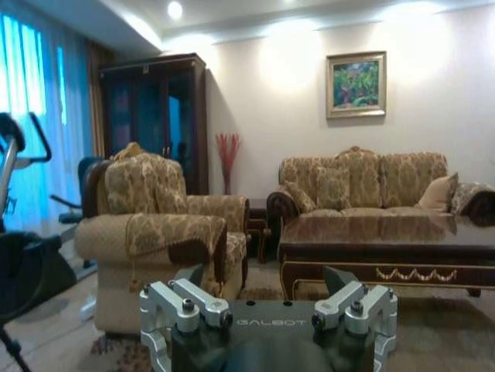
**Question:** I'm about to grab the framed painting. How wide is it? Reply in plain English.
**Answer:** The framed painting has a width of 0.79 m.

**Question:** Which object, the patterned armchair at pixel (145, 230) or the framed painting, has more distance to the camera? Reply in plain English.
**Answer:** Of the patterned armchair at pixel (145, 230) and the framed painting, the more remote from the camera is the framed painting.

